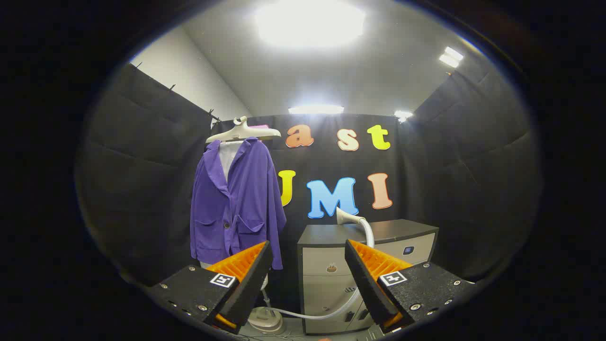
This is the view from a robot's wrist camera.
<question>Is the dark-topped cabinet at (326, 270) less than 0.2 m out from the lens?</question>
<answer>no</answer>
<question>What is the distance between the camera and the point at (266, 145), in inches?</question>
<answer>~49.8 in</answer>
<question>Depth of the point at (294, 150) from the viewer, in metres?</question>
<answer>~1.231 m</answer>
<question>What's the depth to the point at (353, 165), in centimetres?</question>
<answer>~112.4 cm</answer>
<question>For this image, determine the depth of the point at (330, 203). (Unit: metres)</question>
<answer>~1.053 m</answer>
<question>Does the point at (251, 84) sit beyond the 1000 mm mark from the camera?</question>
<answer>yes</answer>
